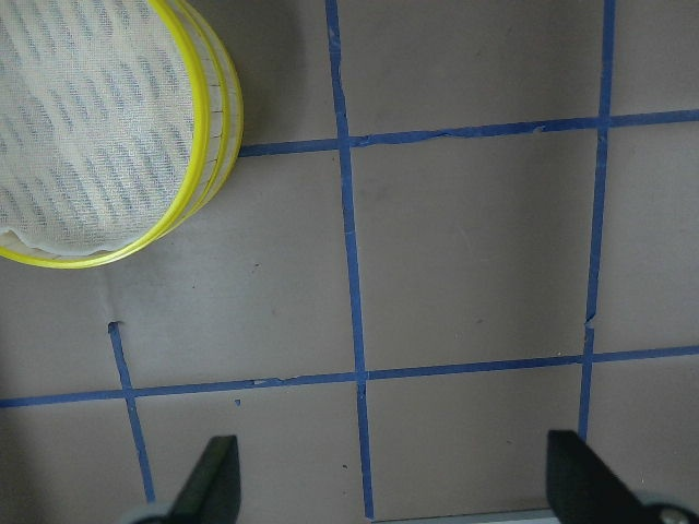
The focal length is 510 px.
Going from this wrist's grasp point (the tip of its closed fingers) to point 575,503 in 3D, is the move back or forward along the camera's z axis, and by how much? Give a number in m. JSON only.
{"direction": "back", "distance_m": 0.033}

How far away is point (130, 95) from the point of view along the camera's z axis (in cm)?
36.3

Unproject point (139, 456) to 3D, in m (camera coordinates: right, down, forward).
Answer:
(-0.233, 0.214, 0.557)

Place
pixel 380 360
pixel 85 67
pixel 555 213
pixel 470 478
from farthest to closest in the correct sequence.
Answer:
pixel 470 478
pixel 380 360
pixel 555 213
pixel 85 67

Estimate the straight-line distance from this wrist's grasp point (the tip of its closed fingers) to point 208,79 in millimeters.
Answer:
283

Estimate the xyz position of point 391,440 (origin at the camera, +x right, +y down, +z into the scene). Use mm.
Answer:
(43, 194, 552)

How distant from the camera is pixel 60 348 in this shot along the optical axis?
20.41 inches

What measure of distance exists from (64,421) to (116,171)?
0.319m

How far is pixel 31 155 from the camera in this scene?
14.74 inches

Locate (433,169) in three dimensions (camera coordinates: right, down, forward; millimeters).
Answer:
(75, -85, 468)

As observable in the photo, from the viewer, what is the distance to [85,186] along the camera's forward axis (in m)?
0.381

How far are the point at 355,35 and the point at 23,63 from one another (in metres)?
0.254

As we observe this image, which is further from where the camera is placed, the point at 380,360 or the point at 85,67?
the point at 380,360

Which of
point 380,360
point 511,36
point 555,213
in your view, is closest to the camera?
point 511,36

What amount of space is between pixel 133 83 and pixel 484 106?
11.35 inches

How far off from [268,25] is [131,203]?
0.623 ft

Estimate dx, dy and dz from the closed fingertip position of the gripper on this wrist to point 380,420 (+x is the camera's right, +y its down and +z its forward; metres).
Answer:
(0.019, 0.113, 0.384)

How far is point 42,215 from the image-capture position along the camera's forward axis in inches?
15.20

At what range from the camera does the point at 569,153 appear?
465 millimetres

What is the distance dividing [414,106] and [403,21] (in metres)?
0.070

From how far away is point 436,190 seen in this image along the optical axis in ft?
1.555

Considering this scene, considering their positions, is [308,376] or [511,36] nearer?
[511,36]

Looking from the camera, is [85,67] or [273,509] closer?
[85,67]

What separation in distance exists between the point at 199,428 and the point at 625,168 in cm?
50.0

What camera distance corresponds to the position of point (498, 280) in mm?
500

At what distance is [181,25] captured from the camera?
1.076 feet

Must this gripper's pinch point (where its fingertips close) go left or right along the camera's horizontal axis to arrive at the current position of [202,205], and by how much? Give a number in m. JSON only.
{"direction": "left", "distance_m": 0.142}
